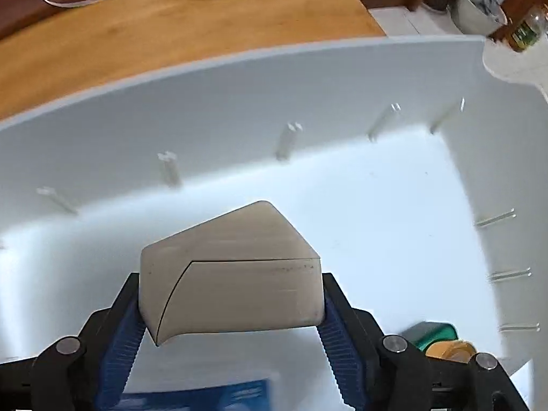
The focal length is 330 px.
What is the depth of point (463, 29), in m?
1.05
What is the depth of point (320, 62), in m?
0.11
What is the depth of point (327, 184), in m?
0.17
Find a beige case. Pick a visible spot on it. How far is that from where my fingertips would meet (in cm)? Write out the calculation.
Where the fingertips would meet: pixel (227, 282), depth ≈ 13.1 cm
Beige case: pixel (241, 271), depth ≈ 9.8 cm
Ahead = object depth - fingertip depth = 9.8 - 13.1 = -3.3 cm
Right of the fingertips ≈ 0.4 cm
Down from the fingertips ≈ -1.2 cm
Distance = √(ahead² + right² + down²) = √((-3.3)² + 0.4² + (-1.2)²) = 3.5 cm
